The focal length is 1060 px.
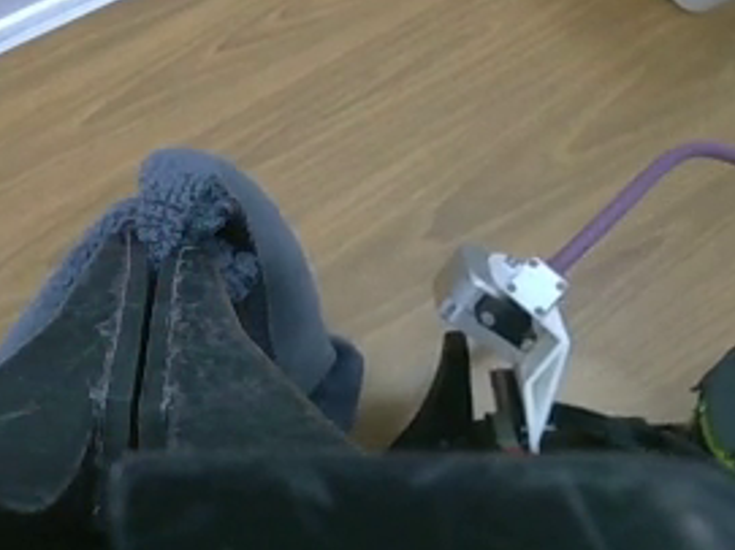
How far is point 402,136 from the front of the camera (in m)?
0.650

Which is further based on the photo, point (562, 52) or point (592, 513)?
point (562, 52)

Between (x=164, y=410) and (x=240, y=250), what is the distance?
6.7 cm

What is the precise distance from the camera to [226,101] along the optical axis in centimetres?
63.9

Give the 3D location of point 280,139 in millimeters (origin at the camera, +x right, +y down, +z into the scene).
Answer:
(-53, -82, 636)

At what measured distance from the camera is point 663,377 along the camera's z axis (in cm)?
62.2

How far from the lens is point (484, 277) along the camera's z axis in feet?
1.466

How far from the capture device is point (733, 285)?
65.0 cm

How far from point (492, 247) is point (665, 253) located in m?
0.101

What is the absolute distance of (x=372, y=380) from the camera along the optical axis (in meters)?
0.592

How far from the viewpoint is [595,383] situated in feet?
2.011

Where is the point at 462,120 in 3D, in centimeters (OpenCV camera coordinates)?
(5.7, -9.6, 66.1)

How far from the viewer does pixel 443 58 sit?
0.677 meters

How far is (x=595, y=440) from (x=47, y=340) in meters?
0.385

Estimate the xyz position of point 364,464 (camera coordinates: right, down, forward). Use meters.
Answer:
(0.000, 0.006, 0.035)

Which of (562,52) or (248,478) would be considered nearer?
(248,478)

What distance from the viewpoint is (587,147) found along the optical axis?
26.34 inches

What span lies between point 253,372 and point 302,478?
0.063m

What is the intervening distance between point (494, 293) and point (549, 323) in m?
0.024

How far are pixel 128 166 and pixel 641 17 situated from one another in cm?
35.0
